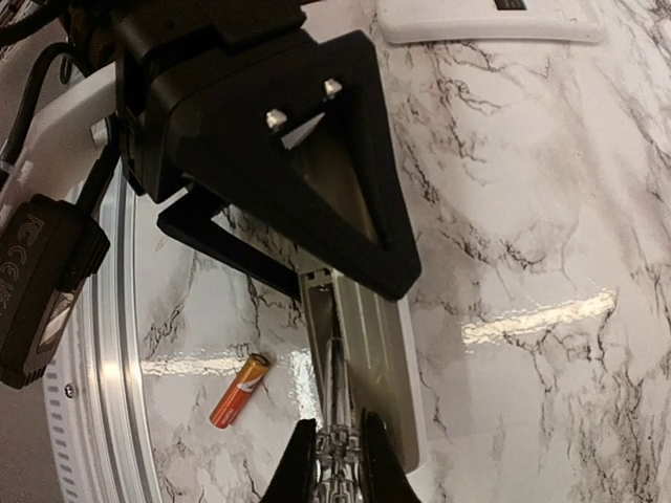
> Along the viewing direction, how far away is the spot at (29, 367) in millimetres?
71 mm
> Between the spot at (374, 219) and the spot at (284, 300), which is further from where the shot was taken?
the spot at (284, 300)
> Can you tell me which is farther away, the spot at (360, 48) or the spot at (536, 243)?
the spot at (536, 243)
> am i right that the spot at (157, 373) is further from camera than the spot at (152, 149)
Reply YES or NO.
YES
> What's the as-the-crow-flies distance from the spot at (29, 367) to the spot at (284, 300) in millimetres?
115 mm
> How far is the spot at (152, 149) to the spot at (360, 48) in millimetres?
65 mm
